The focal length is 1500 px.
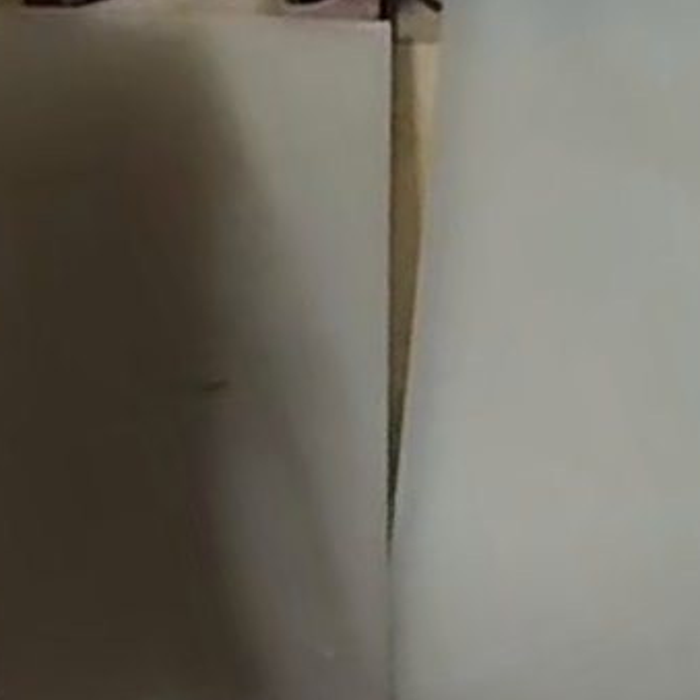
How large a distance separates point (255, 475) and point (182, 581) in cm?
14.3

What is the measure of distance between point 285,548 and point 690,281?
49.9 centimetres

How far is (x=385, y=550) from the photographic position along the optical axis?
1556 millimetres

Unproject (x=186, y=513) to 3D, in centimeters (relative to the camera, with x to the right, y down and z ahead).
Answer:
(-16.7, 16.9, 156.0)

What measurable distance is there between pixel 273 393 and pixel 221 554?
0.19 meters

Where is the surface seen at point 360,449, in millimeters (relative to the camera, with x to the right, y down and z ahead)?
(11, 101, 1524)

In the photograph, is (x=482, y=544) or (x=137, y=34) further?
(x=482, y=544)

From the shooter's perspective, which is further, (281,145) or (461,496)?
(461,496)

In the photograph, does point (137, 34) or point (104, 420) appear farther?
point (104, 420)

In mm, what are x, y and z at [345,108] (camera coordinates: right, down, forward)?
(-3, -220, 1383)

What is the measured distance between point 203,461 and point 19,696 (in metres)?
0.32

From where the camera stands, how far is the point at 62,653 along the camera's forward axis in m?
1.59

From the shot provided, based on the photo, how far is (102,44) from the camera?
1374 millimetres

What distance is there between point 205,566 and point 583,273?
500mm

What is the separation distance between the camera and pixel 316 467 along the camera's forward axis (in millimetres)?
1536

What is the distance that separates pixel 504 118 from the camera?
56.01 inches

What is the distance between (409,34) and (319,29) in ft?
0.42

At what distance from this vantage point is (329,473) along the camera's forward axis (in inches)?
60.49

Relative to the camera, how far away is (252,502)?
1.55 metres

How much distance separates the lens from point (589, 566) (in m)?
1.55

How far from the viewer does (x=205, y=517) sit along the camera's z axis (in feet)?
5.12
